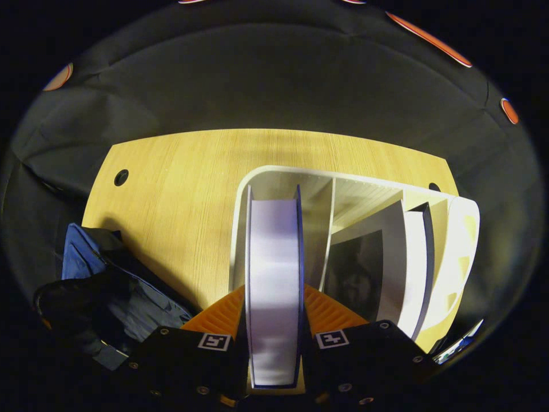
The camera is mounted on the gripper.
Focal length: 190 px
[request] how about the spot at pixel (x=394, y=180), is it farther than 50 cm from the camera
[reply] No
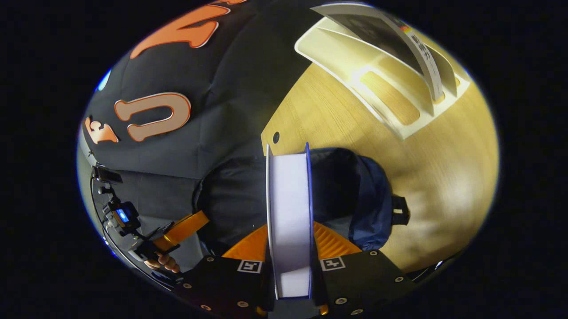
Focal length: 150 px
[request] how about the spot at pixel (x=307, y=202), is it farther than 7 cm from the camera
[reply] Yes
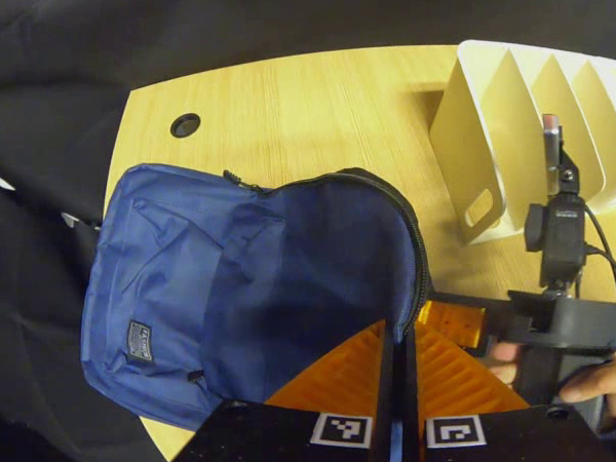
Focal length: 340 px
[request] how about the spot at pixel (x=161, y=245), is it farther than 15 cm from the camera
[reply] Yes
